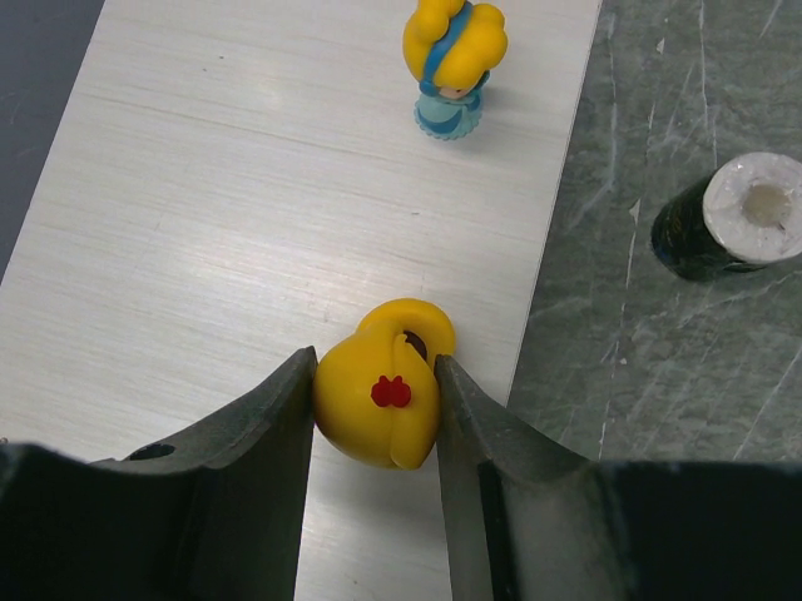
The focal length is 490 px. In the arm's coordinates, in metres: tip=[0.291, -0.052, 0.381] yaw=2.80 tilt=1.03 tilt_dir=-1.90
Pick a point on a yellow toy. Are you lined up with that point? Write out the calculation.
Yellow toy: pixel (374, 388)
Going straight down, the gripper lands at: (379, 361)
Gap right in the picture ≈ 0.000 m
Gap up in the picture ≈ -0.007 m
Picture right, in the arm's axes = (cos(yaw), sin(yaw)) = (cos(2.80), sin(2.80)) = (-0.942, 0.335)
Picture up, in the arm's axes = (-sin(yaw), cos(yaw)) = (-0.335, -0.942)
Move = gap right × picture right + gap up × picture up = 0.000 × (-0.942, 0.335) + (-0.007) × (-0.335, -0.942) = (0.002, 0.007) m
New position = tip + move = (0.291, -0.052) + (0.002, 0.007) = (0.293, -0.045) m
Length of the move = √(0.002² + 0.007²) = 0.007 m
Lined up (within 0.02 m)? 0.007 < 0.02, so yes
